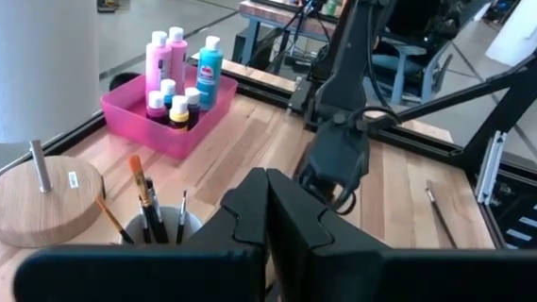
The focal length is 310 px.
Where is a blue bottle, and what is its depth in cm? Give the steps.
Location: (210, 53)
Opposite edges: (204, 110), (213, 36)
Span in pixels = √((213 − 204)² + (110 − 36)²) = 75 px
Physical span ≈ 15.8 cm
Depth = focal length × physical span / span in pixels = 310 × 15.8 / 75 = 65.3 cm
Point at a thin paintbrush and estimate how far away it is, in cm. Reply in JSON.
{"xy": [158, 229], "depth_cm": 31.8}
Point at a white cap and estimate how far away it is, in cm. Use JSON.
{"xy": [192, 92], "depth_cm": 55.9}
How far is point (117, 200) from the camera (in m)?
0.456
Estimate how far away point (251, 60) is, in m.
2.059
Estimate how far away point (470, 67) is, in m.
3.925
